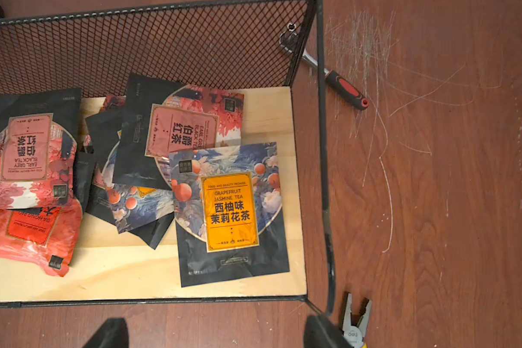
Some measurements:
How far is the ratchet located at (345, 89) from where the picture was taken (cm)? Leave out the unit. 39.2
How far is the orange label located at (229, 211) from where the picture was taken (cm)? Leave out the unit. 21.4
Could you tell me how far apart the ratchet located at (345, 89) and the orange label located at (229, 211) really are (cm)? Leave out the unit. 27.4
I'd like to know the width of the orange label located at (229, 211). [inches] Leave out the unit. 1.5
